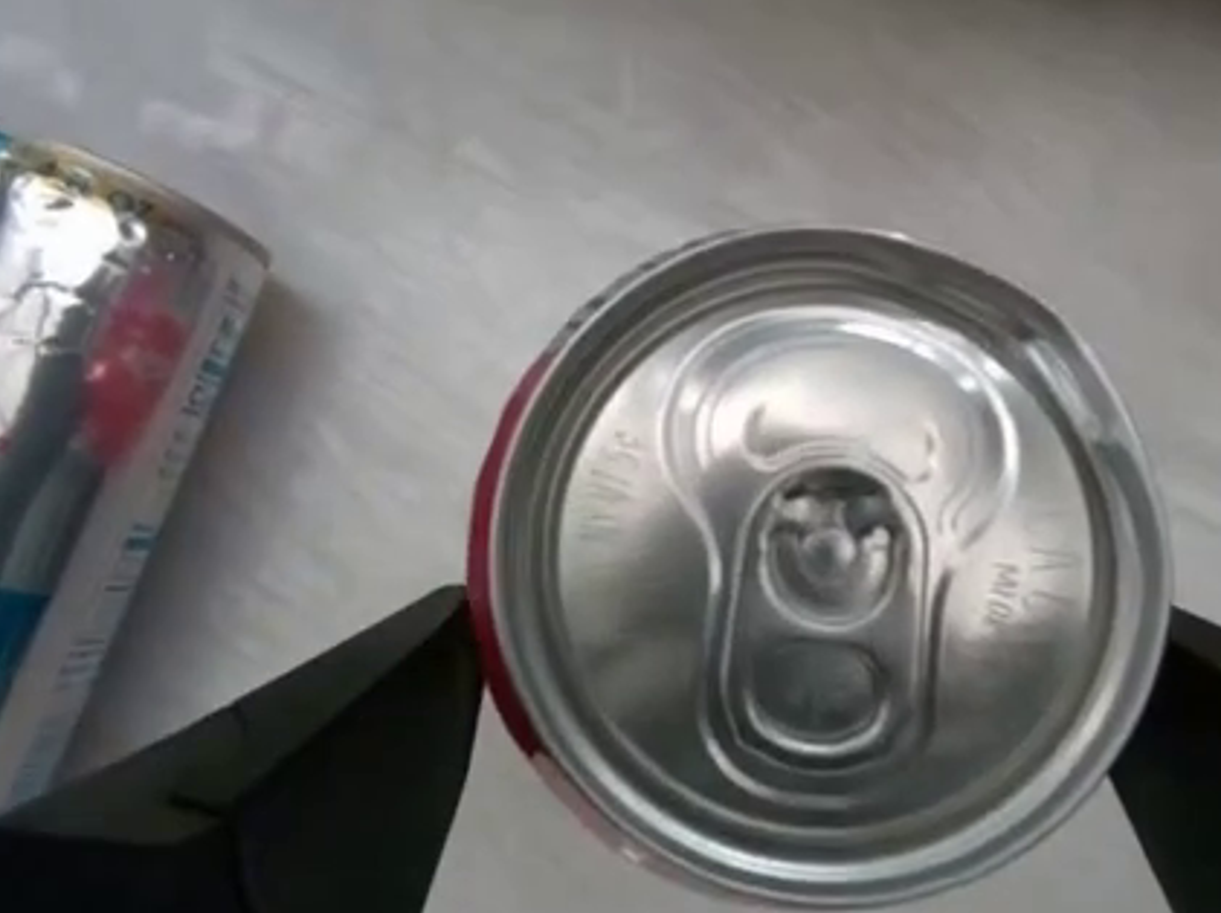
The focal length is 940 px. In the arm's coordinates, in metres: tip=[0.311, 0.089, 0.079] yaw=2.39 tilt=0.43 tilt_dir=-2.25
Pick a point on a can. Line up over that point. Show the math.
Can: at (819, 563)
Where the gripper would land: (792, 631)
Offset right in the picture ≈ 0.000 m
Offset up in the picture ≈ 0.008 m
Picture right, in the arm's axes = (cos(yaw), sin(yaw)) = (cos(2.39), sin(2.39)) = (-0.731, 0.683)
Picture up, in the arm's axes = (-sin(yaw), cos(yaw)) = (-0.683, -0.731)
Move = offset right × picture right + offset up × picture up = 0.000 × (-0.731, 0.683) + 0.008 × (-0.683, -0.731) = (-0.005, -0.006) m
Target = tip + move = (0.311, 0.089) + (-0.005, -0.006) = (0.306, 0.083) m
Length of the move = √((-0.005)² + (-0.006)²) = 0.008 m
Lined up before the move (within 0.02 m)? 0.008 < 0.02, so yes
